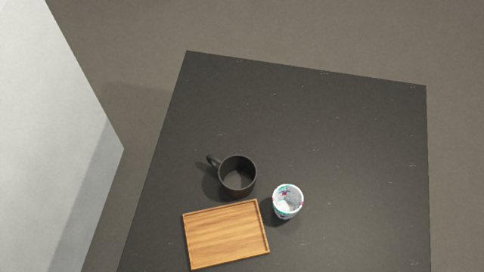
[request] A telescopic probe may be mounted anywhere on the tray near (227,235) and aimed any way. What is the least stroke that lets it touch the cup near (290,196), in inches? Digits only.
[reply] 1
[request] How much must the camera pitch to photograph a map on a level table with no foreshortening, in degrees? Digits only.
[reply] 28
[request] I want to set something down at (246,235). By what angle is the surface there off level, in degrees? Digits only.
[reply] 0
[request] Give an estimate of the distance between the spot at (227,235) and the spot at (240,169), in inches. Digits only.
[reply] 6
